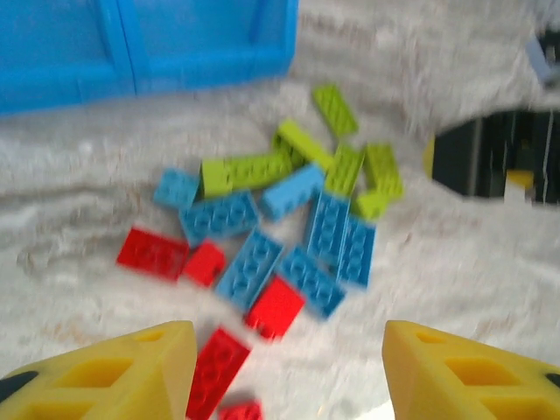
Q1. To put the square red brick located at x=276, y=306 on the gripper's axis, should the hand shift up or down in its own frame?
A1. Move the gripper down.

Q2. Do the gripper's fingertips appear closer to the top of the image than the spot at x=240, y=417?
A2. Yes.

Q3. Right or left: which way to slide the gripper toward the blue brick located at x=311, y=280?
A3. The answer is right.

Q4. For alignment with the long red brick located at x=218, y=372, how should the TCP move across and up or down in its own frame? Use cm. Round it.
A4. It's 5 centimeters to the left and 14 centimeters down in the gripper's frame.

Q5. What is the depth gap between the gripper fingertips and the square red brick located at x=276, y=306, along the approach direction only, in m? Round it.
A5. That'd be 0.14 meters.

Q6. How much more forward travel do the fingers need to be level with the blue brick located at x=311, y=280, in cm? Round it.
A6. The blue brick located at x=311, y=280 is 17 centimeters ahead.

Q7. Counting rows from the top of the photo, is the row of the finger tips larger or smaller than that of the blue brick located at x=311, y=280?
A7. The row number is larger for the finger tips.

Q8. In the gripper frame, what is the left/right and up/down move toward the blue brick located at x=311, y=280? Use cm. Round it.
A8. The in-plane displacement from the gripper axis to the blue brick located at x=311, y=280 amounts to 2 centimeters to the right and 11 centimeters down.

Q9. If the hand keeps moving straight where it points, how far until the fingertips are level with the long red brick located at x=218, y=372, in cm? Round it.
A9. 11 centimeters along the approach axis.

